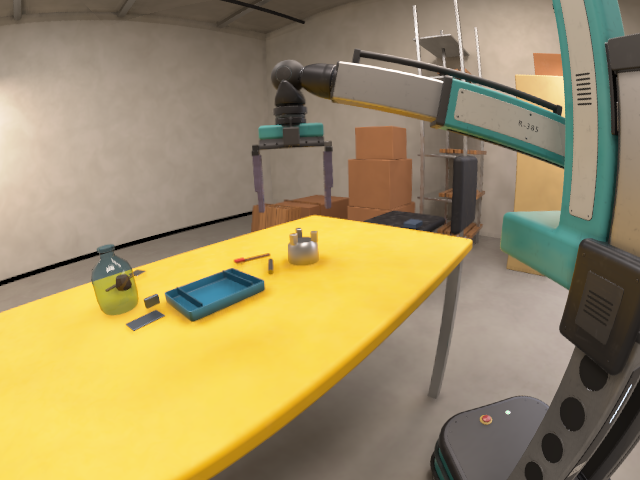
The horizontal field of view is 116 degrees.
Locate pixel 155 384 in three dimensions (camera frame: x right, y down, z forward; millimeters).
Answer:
(-274, 241, 439)

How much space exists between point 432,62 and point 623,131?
169.51 inches

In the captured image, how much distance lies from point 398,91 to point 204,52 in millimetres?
5564

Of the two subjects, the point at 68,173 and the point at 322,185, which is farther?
the point at 322,185

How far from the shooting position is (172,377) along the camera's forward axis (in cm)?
46.1

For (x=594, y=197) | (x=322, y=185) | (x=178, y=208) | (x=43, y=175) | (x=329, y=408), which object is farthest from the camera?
(x=322, y=185)

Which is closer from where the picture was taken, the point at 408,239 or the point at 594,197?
the point at 594,197

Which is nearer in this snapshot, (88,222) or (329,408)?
(329,408)

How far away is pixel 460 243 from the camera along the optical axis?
3.604ft

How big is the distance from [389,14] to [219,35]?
120.20 inches

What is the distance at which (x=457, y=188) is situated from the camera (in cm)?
196.1

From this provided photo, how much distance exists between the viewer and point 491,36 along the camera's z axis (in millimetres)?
3075

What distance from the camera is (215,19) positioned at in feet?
14.579

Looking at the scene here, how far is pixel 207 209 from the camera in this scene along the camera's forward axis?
5.365 metres

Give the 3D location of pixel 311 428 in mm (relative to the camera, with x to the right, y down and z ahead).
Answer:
(-38, 833, 1226)

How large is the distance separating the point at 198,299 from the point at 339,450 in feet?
2.918

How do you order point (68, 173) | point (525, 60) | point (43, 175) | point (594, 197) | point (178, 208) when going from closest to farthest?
point (594, 197) → point (525, 60) → point (43, 175) → point (68, 173) → point (178, 208)

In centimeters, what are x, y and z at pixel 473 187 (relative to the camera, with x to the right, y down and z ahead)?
(117.6, -40.2, 220.3)

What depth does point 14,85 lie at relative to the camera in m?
2.434

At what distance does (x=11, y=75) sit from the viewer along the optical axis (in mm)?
2350

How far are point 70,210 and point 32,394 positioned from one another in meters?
4.439

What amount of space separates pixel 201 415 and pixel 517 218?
25.94 inches

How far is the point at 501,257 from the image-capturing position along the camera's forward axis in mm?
3104
